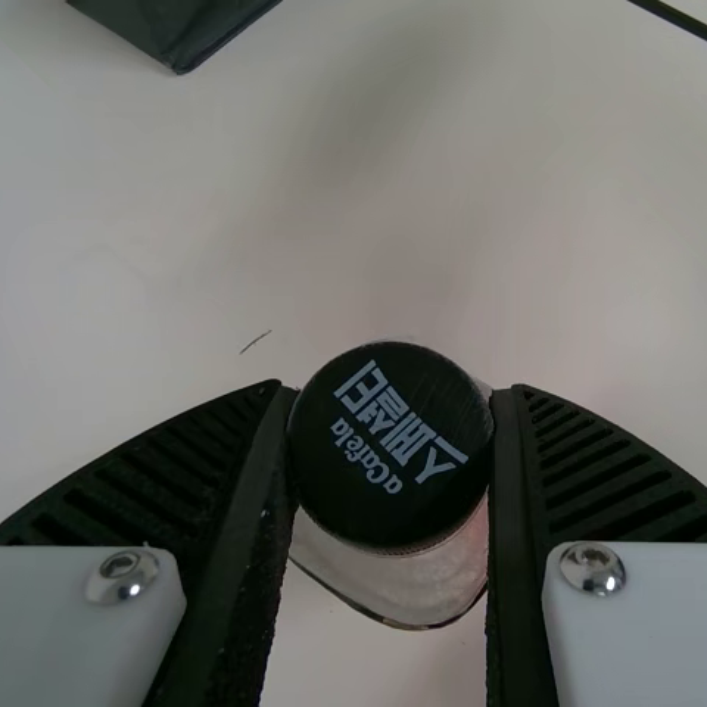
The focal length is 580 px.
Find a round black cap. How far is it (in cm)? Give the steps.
Position in the image: (392, 426)
Edge pixels: (391, 342), (391, 551)
Apparent span = 551 - 342 = 209 px
True span ~ 4.0 cm
Depth = focal length * true span / apparent span = 580 * 4.0 / 209 = 11.1 cm
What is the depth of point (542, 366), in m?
0.341
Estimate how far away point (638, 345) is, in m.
0.349
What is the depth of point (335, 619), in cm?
28.2
